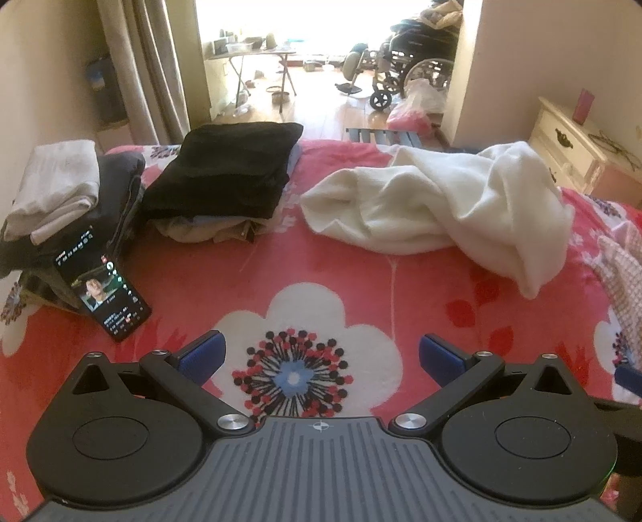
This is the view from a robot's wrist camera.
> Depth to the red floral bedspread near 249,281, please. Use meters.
0.417 m
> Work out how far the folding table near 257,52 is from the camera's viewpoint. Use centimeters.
149.7 cm
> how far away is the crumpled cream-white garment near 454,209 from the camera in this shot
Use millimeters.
378 mm
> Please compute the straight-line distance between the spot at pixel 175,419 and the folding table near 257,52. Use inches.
79.6 in
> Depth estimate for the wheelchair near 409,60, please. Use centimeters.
156.6 cm
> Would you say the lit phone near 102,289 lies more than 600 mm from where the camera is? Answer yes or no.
no
